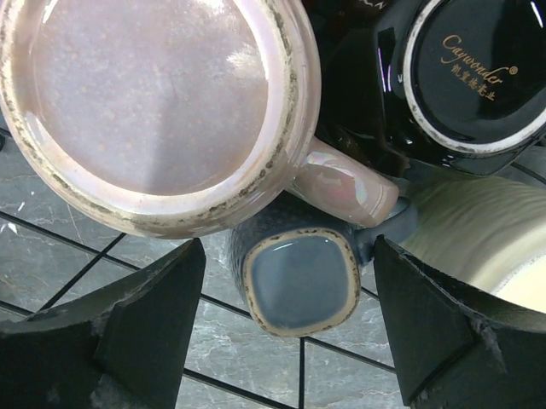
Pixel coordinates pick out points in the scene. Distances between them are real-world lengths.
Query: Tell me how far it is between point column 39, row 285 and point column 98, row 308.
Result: 232 mm
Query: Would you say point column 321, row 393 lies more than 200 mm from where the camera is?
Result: Yes
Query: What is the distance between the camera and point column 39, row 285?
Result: 271 mm
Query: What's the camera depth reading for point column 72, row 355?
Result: 63 mm
